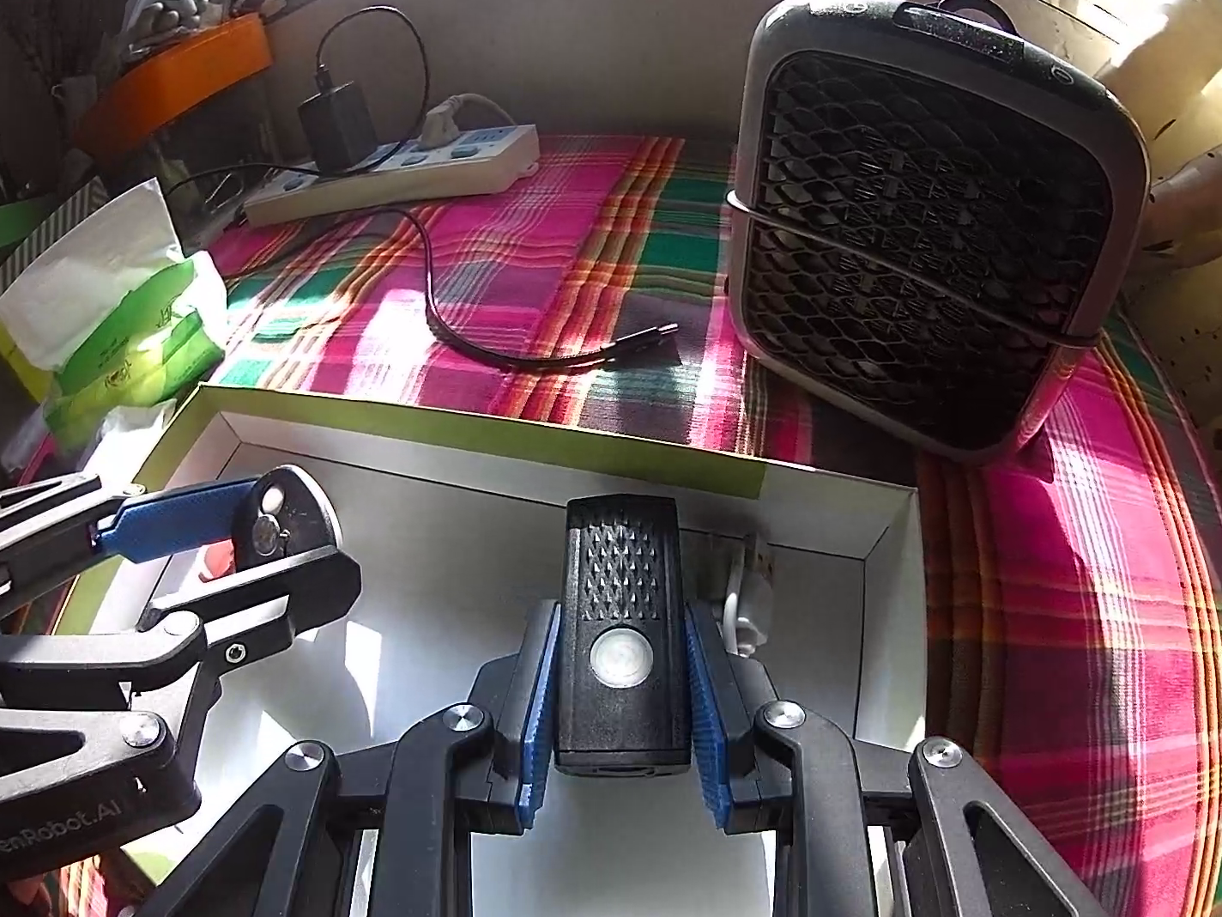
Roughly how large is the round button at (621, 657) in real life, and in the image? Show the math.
Physical span ≈ 1.3 cm
Edge pixels: (590, 657), (653, 657)
Span in the image = 653 - 590 = 63 px
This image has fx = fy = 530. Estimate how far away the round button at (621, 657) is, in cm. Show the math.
Depth = focal length * physical span / span in the image = 530 * 1.3 / 63 = 10.9 cm
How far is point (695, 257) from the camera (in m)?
0.234
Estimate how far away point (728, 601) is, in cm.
12.7
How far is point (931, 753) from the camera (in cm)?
6.3
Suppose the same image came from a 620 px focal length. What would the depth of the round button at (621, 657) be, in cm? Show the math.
Depth = focal length * physical span / span in the image = 620 * 1.3 / 63 = 12.8 cm
